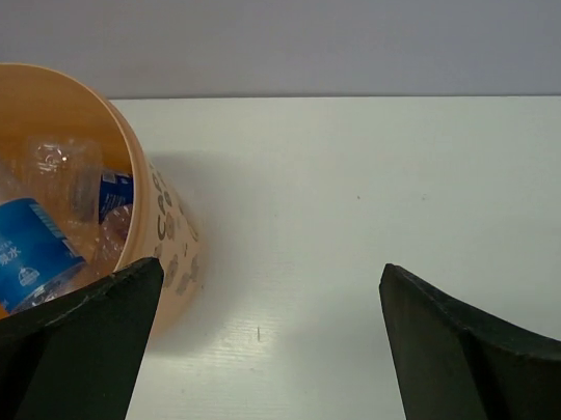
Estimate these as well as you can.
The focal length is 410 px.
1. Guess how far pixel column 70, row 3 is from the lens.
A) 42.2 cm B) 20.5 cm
A) 42.2 cm
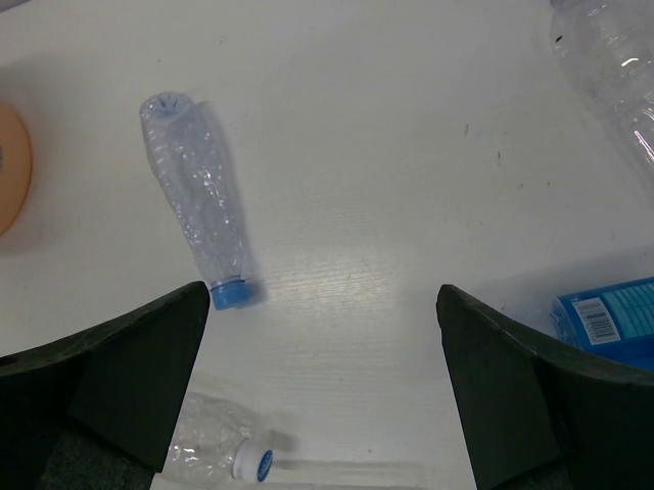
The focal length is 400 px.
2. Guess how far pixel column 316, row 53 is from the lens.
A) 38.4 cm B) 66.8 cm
A) 38.4 cm
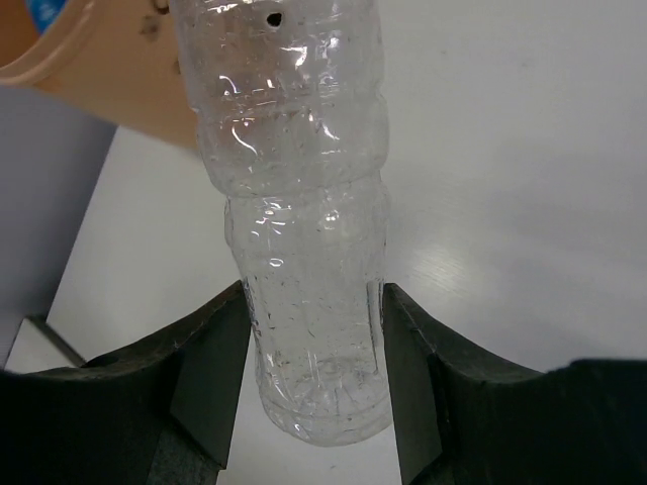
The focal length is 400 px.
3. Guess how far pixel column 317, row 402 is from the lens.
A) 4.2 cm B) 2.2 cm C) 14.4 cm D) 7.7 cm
C) 14.4 cm
